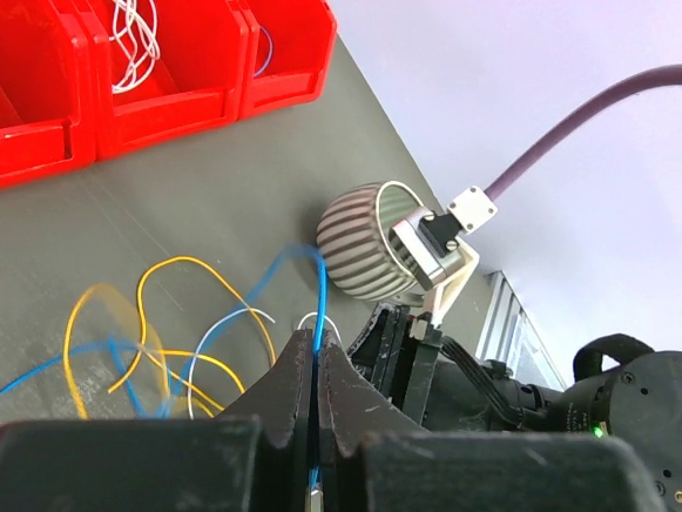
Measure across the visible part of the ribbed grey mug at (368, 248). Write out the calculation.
Physical size ≈ 9.7 cm
Endpoints: (367, 299), (371, 183)
Apparent size = sqrt((371 - 367)^2 + (299 - 183)^2) = 116 px
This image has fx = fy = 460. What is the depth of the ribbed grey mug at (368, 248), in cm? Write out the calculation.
Distance from the camera = focal length * physical size / apparent size = 460 * 9.7 / 116 = 38.5 cm
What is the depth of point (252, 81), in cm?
33.1
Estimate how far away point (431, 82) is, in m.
0.567
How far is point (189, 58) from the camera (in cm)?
32.6
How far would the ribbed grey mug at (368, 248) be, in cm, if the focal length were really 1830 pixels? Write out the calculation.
Distance from the camera = focal length * physical size / apparent size = 1830 * 9.7 / 116 = 153.0 cm
